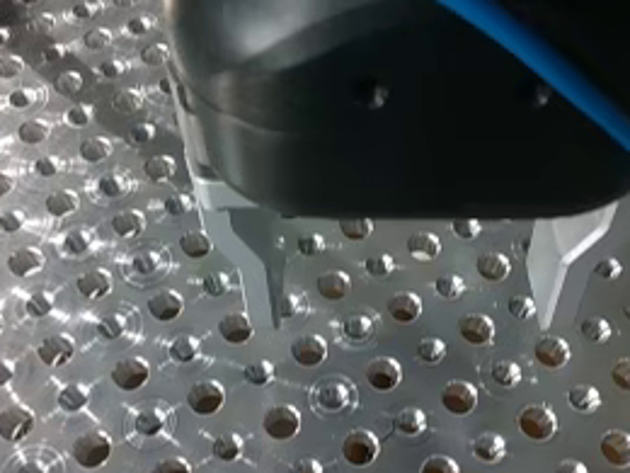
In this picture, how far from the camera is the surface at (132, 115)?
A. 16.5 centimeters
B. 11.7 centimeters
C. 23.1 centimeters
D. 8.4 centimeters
C.
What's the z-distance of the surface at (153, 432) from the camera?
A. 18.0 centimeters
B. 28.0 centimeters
A.
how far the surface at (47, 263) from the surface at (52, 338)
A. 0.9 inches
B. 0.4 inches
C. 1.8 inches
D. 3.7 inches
A.
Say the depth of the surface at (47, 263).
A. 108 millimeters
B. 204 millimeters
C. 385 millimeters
B.
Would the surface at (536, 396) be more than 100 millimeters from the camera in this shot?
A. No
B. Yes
B.
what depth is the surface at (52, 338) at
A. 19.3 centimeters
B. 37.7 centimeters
A.
